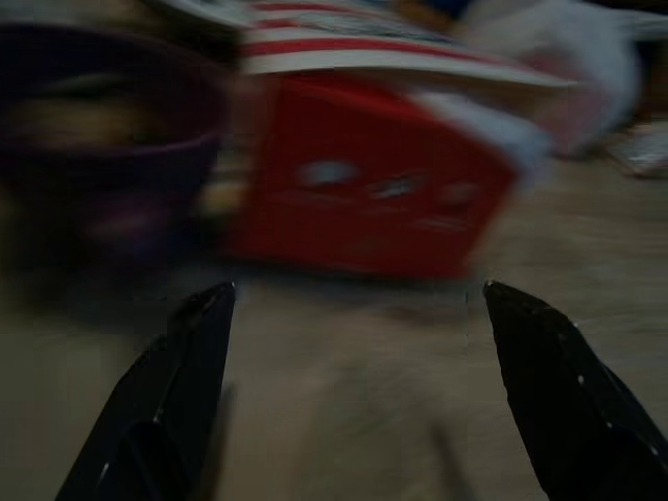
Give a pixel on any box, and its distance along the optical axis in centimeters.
(364, 177), 16.8 centimeters
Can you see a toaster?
no
